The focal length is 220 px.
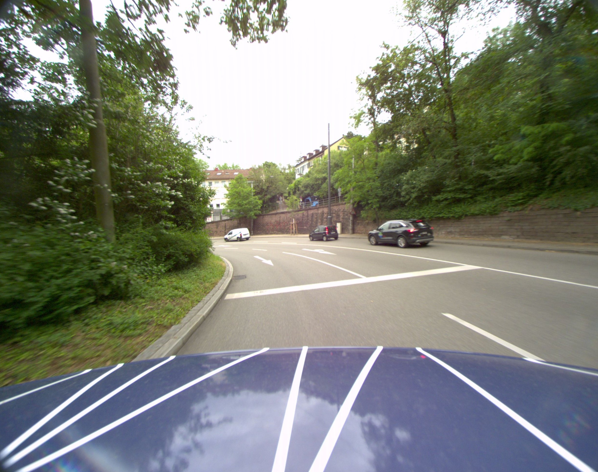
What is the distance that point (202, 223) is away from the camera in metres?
11.5

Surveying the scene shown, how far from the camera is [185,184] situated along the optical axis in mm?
8976

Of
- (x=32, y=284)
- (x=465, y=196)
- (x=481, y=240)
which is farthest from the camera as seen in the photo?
(x=465, y=196)

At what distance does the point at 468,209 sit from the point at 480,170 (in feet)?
8.63

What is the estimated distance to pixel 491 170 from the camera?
46.1 feet

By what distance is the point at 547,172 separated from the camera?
11271 mm

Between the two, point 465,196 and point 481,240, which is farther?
point 465,196

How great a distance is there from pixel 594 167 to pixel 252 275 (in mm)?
15190

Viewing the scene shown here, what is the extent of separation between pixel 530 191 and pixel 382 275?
11862mm

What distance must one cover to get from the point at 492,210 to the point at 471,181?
321 centimetres

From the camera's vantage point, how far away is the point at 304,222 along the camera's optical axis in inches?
1332

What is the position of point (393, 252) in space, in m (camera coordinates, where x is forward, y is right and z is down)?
(11.99, 5.24, 0.90)

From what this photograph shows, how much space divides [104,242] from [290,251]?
1295 centimetres

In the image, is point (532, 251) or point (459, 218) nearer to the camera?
point (532, 251)

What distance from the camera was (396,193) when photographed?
69.9 ft

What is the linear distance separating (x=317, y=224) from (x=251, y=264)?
20428mm

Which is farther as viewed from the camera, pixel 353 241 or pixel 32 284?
pixel 353 241

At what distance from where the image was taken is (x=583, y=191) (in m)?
10.0

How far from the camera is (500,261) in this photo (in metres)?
7.89

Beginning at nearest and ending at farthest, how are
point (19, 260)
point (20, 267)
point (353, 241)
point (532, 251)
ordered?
point (20, 267) < point (19, 260) < point (532, 251) < point (353, 241)

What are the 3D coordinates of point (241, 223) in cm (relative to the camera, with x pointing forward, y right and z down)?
(3959, -1012, -216)

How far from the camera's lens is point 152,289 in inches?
194

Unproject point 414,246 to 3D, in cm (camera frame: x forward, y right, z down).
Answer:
(1167, 622, 58)
